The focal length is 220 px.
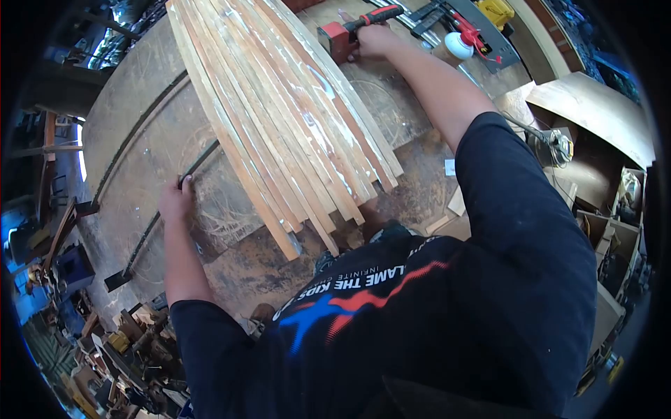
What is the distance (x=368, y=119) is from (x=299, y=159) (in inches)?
6.03

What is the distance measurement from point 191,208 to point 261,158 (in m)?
0.286

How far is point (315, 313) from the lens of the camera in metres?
0.252

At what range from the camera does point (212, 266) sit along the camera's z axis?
1.488 m

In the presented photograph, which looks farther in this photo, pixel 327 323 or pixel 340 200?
pixel 340 200

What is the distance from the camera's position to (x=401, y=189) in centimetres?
132.9

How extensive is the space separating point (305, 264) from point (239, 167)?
1.103 metres

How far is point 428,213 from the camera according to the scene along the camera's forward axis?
136.7 centimetres

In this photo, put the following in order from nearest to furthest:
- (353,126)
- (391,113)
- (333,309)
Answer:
1. (333,309)
2. (353,126)
3. (391,113)

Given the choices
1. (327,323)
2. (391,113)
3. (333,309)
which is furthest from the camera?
(391,113)

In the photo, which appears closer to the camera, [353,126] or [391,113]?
[353,126]

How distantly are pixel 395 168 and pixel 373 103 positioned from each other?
18.5 cm

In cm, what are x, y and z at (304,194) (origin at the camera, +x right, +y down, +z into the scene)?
(-4.9, -4.1, 40.6)

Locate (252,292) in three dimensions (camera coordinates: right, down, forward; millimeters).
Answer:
(-602, 585, 1507)

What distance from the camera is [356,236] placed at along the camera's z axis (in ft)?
4.552

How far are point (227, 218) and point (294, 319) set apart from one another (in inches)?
14.27

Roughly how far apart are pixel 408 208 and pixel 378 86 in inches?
40.94

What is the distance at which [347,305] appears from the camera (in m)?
0.264

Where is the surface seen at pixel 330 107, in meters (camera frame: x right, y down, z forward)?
(-0.001, -0.207, 0.373)

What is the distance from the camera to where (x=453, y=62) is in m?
0.331

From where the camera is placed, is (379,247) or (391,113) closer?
(379,247)

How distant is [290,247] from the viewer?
422 mm

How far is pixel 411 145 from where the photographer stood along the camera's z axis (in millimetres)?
1248
